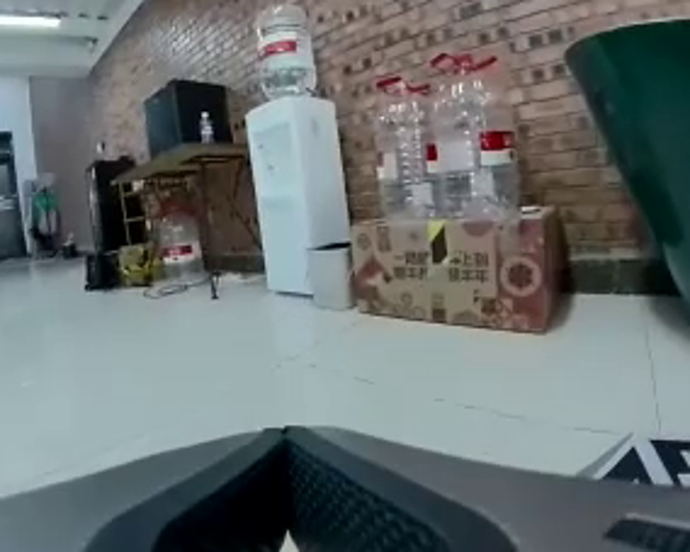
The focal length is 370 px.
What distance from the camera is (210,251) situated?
2510 mm

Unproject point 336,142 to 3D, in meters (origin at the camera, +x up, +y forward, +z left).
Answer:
(0.598, 1.578, 0.027)

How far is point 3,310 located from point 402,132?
2.466 metres

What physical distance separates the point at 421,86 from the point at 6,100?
6.492 meters

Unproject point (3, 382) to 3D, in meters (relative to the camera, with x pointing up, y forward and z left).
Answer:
(-0.346, 0.776, 0.972)

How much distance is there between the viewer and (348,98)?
5.248 ft

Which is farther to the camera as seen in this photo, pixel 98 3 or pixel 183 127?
pixel 98 3

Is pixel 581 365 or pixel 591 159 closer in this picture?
pixel 581 365

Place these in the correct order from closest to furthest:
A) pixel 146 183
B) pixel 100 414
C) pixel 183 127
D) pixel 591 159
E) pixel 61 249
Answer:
pixel 100 414
pixel 591 159
pixel 183 127
pixel 146 183
pixel 61 249

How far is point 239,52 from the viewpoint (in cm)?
192.2

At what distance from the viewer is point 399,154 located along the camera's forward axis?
50.37 inches

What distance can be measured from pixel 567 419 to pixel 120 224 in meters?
3.365

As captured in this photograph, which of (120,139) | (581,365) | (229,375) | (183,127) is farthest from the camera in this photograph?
(120,139)

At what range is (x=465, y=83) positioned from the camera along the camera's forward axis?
1.067m

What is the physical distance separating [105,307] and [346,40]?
5.921 feet

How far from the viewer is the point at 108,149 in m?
3.540

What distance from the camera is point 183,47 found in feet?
7.316

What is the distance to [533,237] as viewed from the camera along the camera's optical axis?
3.003 ft

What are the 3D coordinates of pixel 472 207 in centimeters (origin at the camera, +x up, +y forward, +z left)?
(20.8, 114.2, -40.5)

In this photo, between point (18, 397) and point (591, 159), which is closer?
point (18, 397)

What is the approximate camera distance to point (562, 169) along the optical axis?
46.65 inches

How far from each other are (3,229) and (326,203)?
6246 millimetres

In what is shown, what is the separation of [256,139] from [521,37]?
112.8 cm
